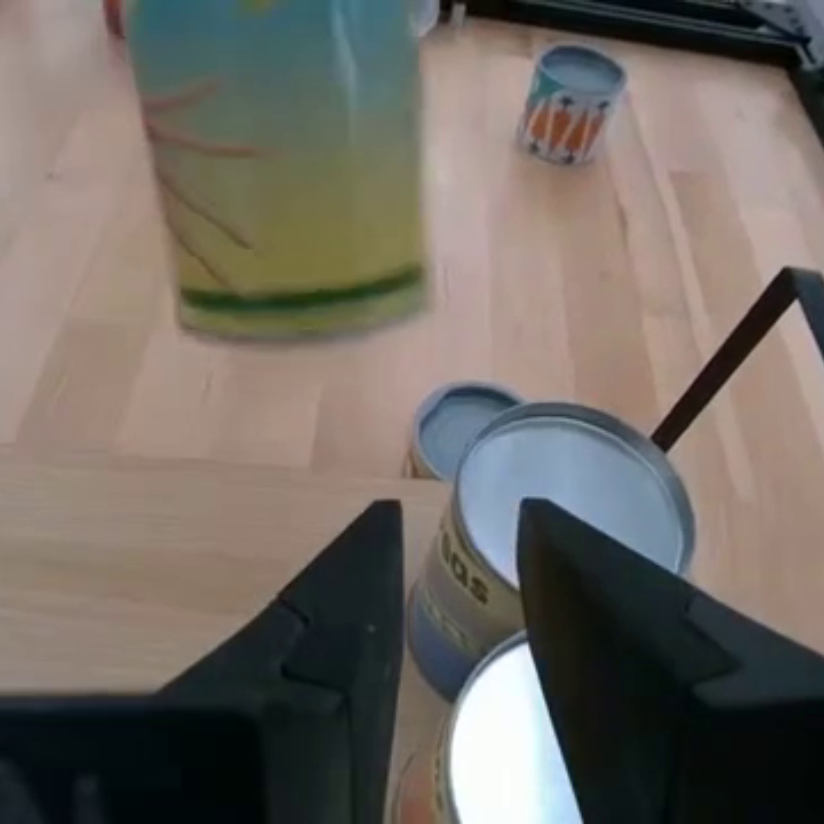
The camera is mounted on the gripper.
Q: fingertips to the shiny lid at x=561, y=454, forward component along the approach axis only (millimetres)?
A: 105 millimeters
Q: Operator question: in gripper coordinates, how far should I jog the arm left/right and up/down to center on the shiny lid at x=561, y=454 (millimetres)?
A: 38 millimeters to the right, then 34 millimeters down
